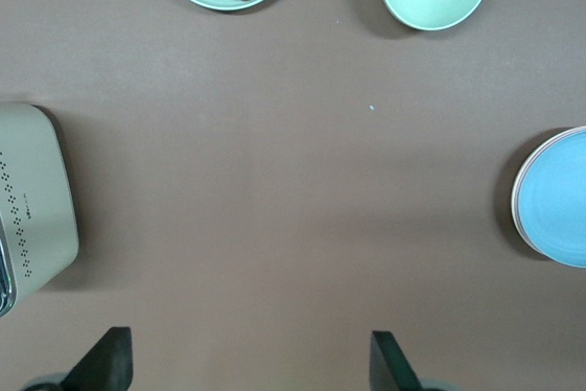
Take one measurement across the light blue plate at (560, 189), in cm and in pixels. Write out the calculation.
Real size ≈ 19.1 cm
Edges: (559, 134), (559, 261)
Apparent size = 261 - 134 = 127 px
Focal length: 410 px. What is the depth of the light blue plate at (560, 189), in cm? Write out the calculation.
Depth = focal length · real size / apparent size = 410 · 19.1 / 127 = 61.7 cm
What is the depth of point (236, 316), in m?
0.656
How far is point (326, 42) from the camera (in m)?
0.557
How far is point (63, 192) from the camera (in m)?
0.572
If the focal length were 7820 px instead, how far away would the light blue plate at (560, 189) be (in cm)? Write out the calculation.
Depth = focal length · real size / apparent size = 7820 · 19.1 / 127 = 1176.1 cm
